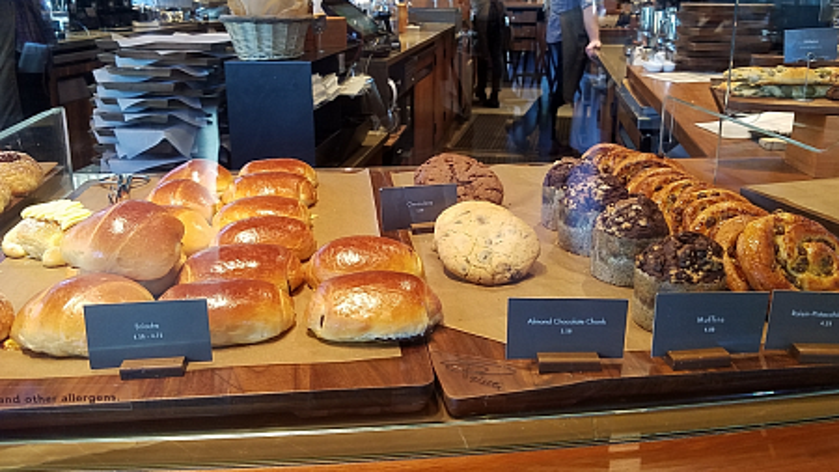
Guess the length of the muffin in purple wrapper @ [675, 271]. Answer in mm.
=> The actual length of the muffin in purple wrapper @ [675, 271] is close to 91 mm.
how long is the thing, the chocolate cookie @ [463, 176]
Answer in mm.
=> At its longest, the chocolate cookie @ [463, 176] measures roughly 98 mm.
please estimate depth for the chocolate cookie @ [463, 176]
Answer in mm.
=> Measured from the camera, the chocolate cookie @ [463, 176] is 1150 mm away.
